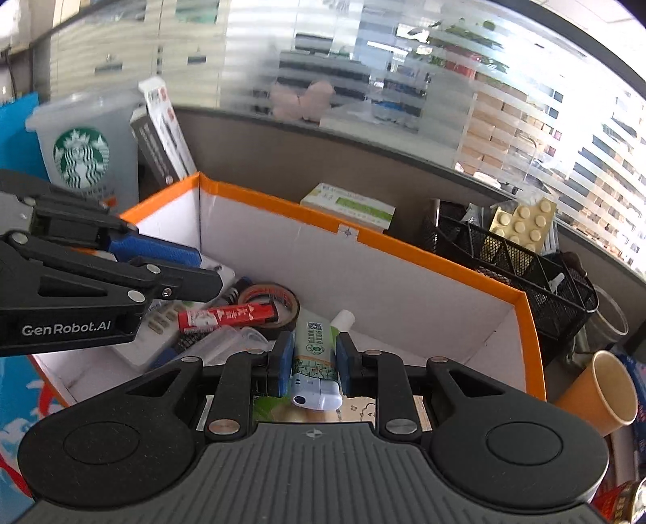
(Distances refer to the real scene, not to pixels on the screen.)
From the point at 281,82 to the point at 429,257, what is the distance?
25.4cm

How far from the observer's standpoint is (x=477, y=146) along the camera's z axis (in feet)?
0.839

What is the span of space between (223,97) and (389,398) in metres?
0.383

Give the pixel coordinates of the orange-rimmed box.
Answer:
[444, 258]

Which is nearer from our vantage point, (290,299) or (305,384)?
(305,384)

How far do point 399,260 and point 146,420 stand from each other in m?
0.187

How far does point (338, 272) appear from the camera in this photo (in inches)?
9.19

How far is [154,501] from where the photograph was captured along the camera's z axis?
3.2 centimetres

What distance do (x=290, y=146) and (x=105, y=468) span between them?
0.345 meters

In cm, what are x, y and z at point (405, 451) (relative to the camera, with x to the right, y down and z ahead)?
(1.8, 3.5, 4.7)

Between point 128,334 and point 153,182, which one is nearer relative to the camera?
point 128,334

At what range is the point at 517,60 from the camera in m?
0.187

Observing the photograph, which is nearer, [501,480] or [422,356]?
[501,480]

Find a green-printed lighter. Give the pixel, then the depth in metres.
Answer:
(314,363), 0.126 metres

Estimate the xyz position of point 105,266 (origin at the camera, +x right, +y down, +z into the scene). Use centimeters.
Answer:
(-7.7, -0.1, 9.4)

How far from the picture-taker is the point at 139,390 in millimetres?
65

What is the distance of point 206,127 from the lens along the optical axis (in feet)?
1.158

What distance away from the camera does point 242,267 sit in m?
0.275

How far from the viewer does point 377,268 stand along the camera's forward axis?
21.7 centimetres
